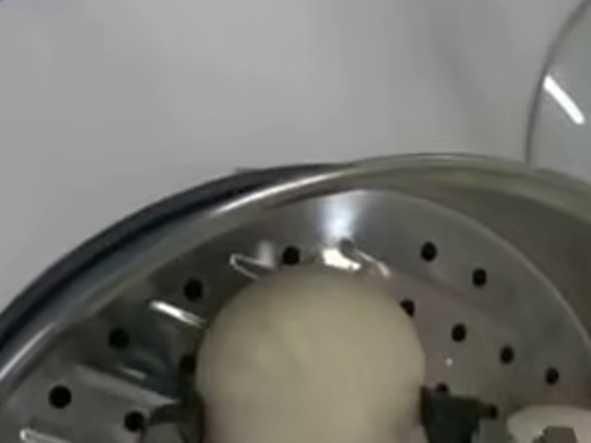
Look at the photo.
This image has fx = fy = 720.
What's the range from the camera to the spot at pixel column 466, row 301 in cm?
Roughly 27.1 centimeters from the viewpoint.
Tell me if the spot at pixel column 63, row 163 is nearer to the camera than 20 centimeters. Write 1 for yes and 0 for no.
0
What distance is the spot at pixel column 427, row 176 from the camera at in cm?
Its depth is about 18.6 centimeters.
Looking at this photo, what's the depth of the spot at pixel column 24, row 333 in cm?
19.3 centimeters from the camera.
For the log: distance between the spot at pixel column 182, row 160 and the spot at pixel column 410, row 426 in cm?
Roughly 20.5 centimeters in a straight line.
